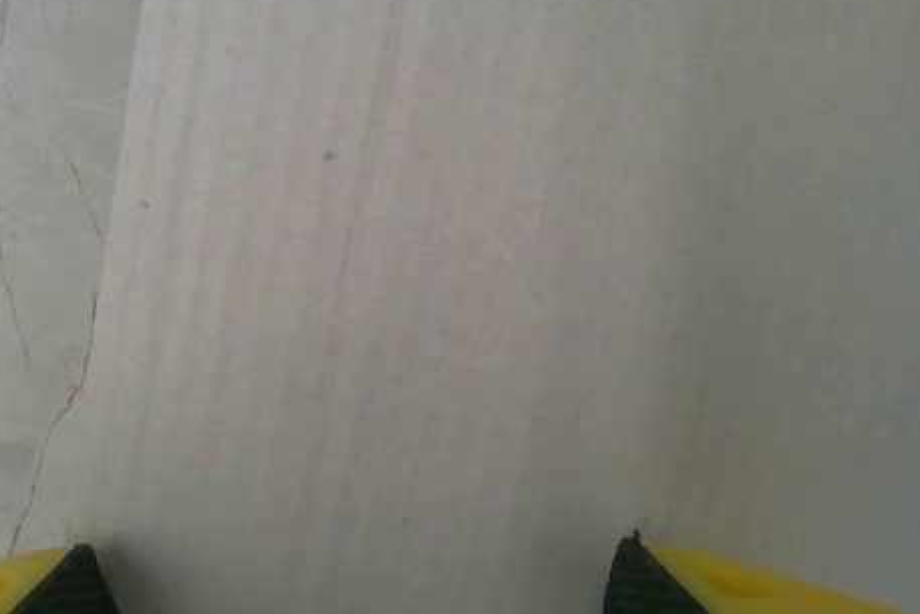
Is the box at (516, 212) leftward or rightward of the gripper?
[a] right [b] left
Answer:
[a] right
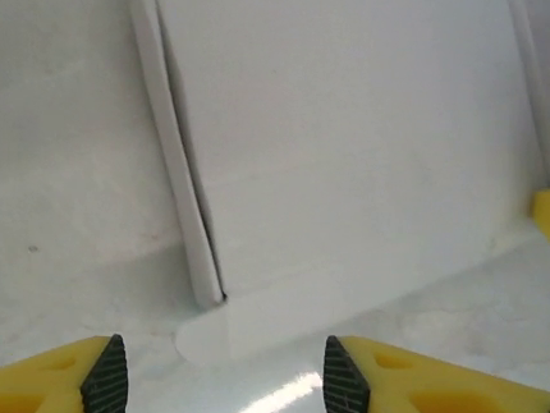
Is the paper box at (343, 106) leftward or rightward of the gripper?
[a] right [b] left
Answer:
[a] right
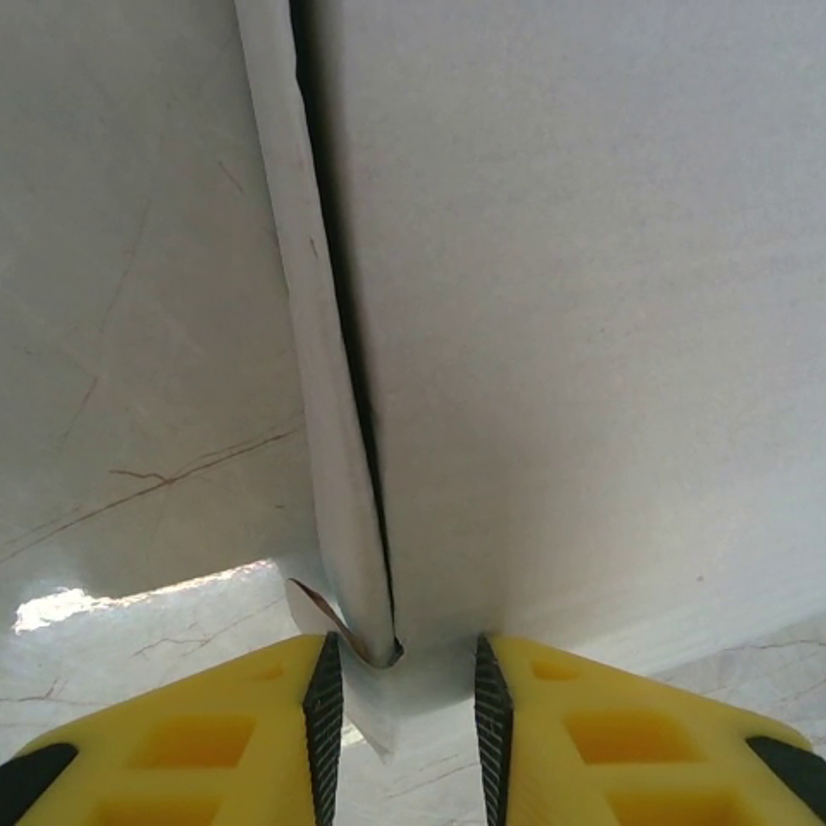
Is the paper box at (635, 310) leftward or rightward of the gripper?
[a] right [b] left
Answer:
[a] right
